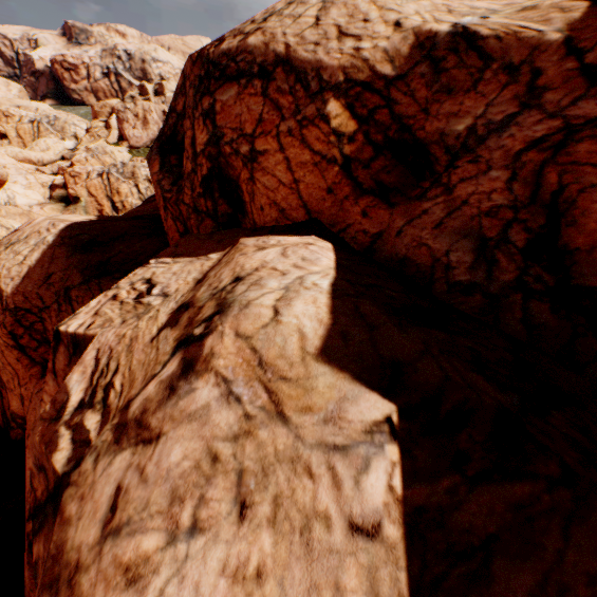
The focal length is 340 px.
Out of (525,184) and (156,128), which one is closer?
(525,184)

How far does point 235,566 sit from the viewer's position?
3732mm

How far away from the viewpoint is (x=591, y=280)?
6.26m

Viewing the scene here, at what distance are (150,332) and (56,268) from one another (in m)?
10.9

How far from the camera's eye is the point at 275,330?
5.59 meters

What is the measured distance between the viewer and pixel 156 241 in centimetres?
1690

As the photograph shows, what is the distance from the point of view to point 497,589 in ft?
10.8

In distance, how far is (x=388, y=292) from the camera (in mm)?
6616

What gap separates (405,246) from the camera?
26.0 feet

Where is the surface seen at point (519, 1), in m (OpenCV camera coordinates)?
(6.07, -8.16, 9.03)

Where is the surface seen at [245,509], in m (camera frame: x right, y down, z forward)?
(-0.62, 2.50, 4.06)

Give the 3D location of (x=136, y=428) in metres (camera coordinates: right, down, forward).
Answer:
(-2.48, 2.00, 5.31)

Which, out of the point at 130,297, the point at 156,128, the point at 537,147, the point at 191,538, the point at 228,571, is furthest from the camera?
the point at 156,128

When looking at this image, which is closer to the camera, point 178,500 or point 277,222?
point 178,500

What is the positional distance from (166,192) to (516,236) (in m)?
12.2

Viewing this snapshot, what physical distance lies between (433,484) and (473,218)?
217 inches

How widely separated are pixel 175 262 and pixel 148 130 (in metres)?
52.3

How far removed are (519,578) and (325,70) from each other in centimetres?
983

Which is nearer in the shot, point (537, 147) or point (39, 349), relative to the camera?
point (537, 147)

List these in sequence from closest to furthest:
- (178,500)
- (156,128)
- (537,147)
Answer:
(178,500)
(537,147)
(156,128)

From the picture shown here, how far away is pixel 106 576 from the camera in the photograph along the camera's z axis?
13.0 feet

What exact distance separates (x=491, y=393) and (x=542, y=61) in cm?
703

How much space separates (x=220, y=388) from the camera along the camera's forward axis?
513 centimetres
